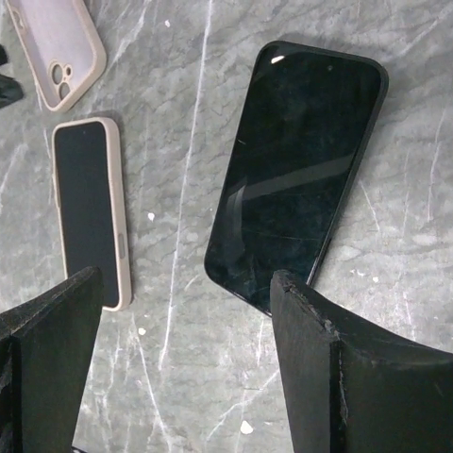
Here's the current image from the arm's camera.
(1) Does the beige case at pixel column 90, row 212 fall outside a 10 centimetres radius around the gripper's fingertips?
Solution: Yes
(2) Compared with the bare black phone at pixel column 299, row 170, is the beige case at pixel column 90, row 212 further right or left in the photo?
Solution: Left
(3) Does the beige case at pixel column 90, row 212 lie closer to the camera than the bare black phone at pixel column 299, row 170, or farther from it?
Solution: Farther
